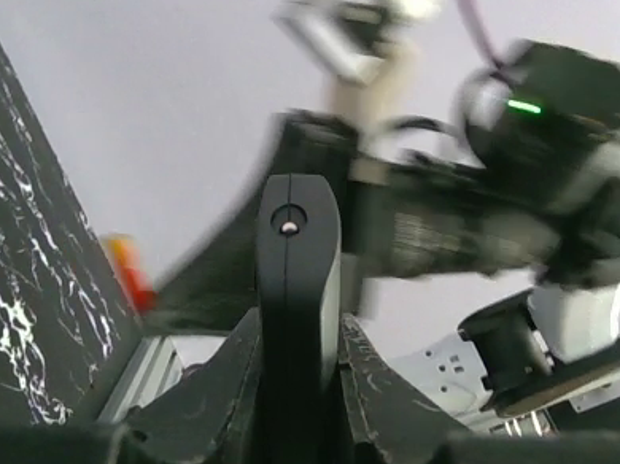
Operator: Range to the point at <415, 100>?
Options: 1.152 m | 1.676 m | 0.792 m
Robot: 0.792 m
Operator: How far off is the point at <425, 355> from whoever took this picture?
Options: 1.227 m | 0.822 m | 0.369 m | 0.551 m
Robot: 0.551 m
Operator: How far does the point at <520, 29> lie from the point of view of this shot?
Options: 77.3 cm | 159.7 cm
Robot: 77.3 cm
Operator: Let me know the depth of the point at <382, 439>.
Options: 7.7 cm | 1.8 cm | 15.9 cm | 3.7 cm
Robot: 7.7 cm
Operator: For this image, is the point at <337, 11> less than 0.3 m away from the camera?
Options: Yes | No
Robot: Yes
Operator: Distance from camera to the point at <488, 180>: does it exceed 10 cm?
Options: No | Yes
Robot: Yes
